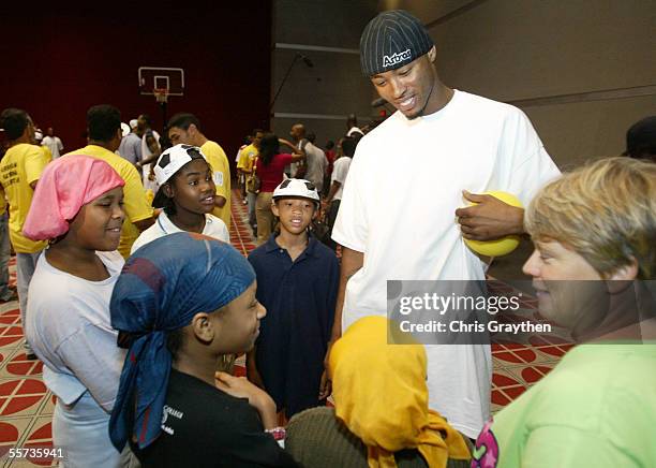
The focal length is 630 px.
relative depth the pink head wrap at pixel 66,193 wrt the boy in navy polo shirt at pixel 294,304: -0.6 m
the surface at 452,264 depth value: 1.6 m
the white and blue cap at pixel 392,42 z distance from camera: 1.6 m
